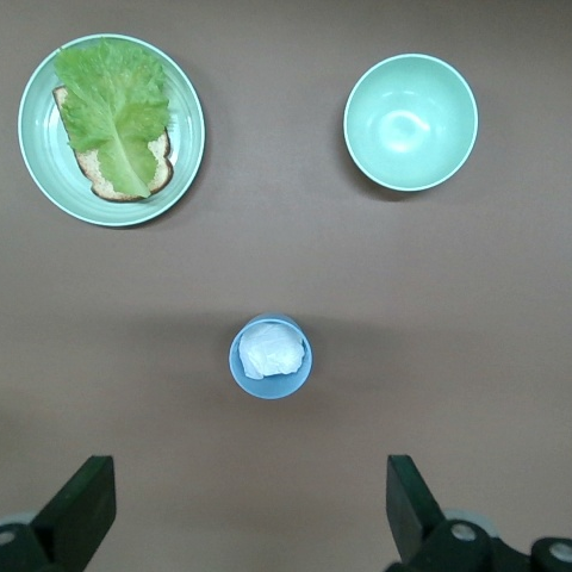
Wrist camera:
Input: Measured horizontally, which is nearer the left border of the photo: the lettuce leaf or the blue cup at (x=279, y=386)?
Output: the lettuce leaf
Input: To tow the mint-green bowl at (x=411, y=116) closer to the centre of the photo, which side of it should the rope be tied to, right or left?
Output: left
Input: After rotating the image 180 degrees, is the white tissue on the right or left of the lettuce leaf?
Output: left
